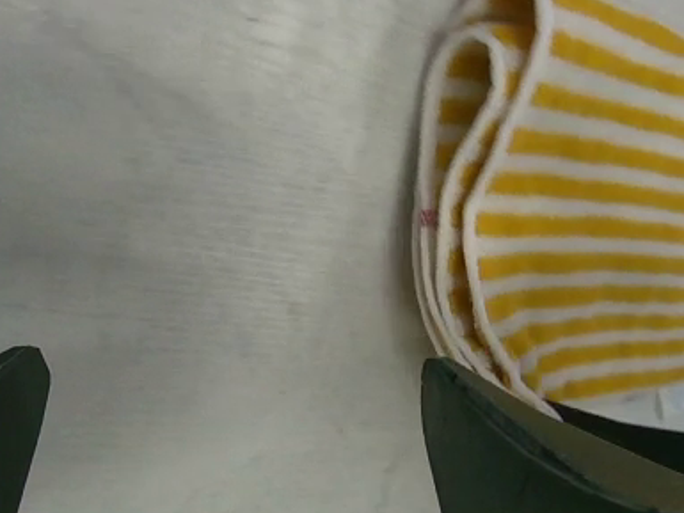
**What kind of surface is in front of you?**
A pale grey, flat surface

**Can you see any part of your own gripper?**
Yes, its dark jaws.

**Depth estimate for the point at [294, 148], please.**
222 millimetres.

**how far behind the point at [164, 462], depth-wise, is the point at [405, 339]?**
64 millimetres.

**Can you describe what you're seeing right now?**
A folded yellow-and-white striped cloth lies on a pale grey surface, with the dark jaws of my gripper at the bottom of the view.

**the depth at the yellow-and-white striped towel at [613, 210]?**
327 millimetres.

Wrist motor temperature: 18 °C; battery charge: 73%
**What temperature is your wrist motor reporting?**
My wrist motor is at 18 °C.

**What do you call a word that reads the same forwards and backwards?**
A palindrome

